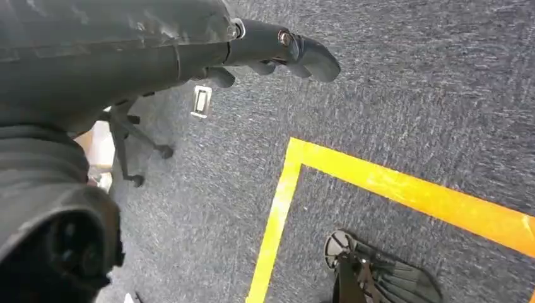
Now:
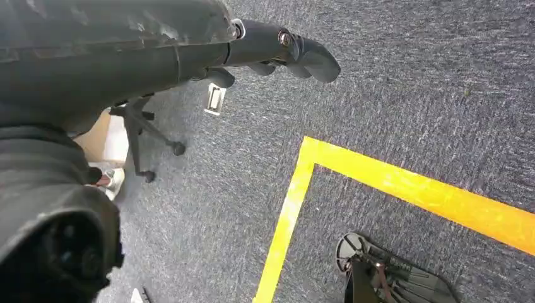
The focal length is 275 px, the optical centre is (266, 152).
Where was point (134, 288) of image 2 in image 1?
[127, 293]
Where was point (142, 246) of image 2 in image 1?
[133, 251]
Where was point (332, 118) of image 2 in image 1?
[316, 119]
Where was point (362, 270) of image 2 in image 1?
[348, 267]
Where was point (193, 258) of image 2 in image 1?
[185, 261]
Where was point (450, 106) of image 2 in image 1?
[427, 107]
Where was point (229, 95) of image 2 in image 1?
[215, 98]
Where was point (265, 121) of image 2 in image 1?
[251, 123]
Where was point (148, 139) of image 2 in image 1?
[134, 143]
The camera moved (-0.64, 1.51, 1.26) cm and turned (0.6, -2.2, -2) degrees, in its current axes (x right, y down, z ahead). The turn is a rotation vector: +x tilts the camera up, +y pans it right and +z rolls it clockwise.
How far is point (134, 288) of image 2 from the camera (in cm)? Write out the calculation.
Same point in image 1: (127, 293)
Lens distortion: small
With the camera's turn undone = (127, 293) rotated by (-0.6, 2.2, 2) degrees = (135, 289)
Parallax in x = 135 - 134 = 1 px, too small to triangulate
Estimated depth ~ 174.5 cm
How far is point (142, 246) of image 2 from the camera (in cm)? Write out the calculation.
Same point in image 1: (133, 251)
Lens distortion: small
With the camera's turn undone = (133, 251) rotated by (-0.6, 2.2, 2) degrees = (142, 248)
Parallax in y = 248 - 246 = 2 px, too small to triangulate
Estimated depth ~ 169.8 cm
